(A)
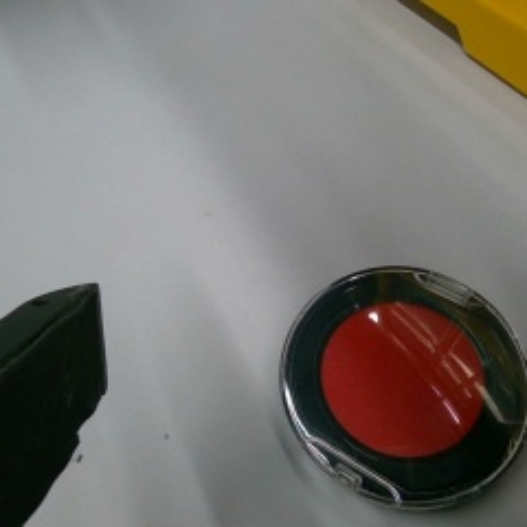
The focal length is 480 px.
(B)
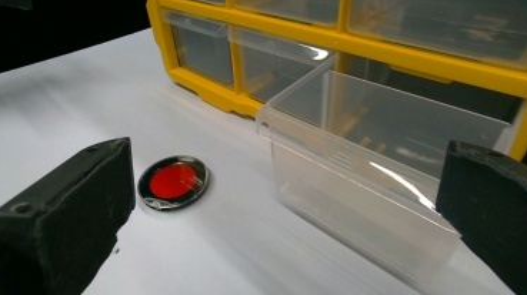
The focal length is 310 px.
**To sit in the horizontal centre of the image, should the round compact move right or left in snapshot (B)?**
Right.

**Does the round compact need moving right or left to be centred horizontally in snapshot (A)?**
Left.

